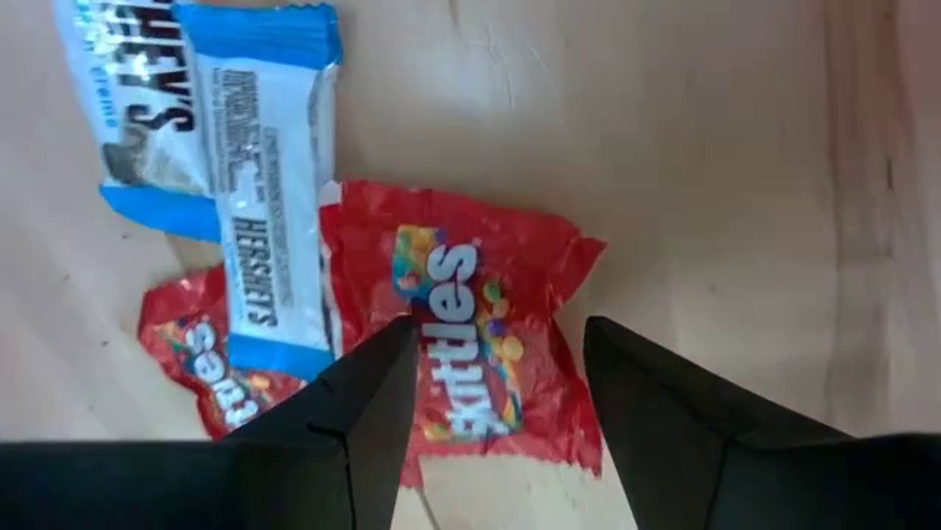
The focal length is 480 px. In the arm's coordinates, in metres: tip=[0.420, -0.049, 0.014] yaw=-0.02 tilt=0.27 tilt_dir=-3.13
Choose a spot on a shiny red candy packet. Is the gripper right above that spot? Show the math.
Shiny red candy packet: pixel (465, 262)
Going straight down, the gripper lands at: (514, 342)
Error right in the image ≈ -0.010 m
Error up in the image ≈ 0.019 m
Image right, in the arm's axes = (cos(yaw), sin(yaw)) = (cos(-0.02), sin(-0.02)) = (1.000, -0.020)
Image up, in the arm's axes = (-sin(yaw), cos(yaw)) = (0.020, 1.000)
Move = error right × image right + error up × image up = -0.010 × (1.000, -0.020) + 0.019 × (0.020, 1.000) = (-0.010, 0.019) m
Goal = tip + move = (0.420, -0.049) + (-0.010, 0.019) = (0.410, -0.030) m
Length of the move = √((-0.010)² + 0.019²) = 0.021 m
Lined up (within 0.02 m)? 0.021 ≥ 0.02, so no
